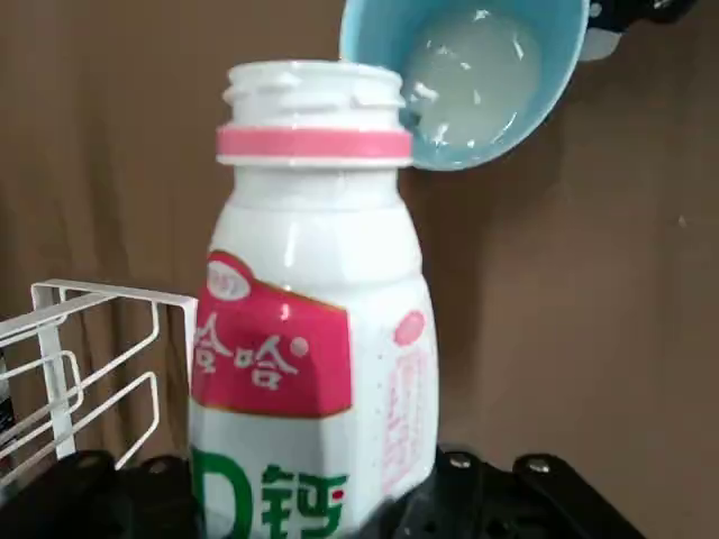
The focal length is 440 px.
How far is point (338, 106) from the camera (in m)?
0.08
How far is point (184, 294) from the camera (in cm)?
28.2
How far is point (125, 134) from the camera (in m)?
0.27
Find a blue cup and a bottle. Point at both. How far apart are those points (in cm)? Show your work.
Blue cup: pixel (380, 28), depth ≈ 16.5 cm
Bottle: pixel (312, 403), depth ≈ 7.9 cm
Difference in the image plane ≈ 11.9 cm
Depth difference = 16.5 - 7.9 = 8.6 cm
Total distance = √(difference in the image plane² + depth difference²) = √(11.9² + 8.6²) = 14.7 cm
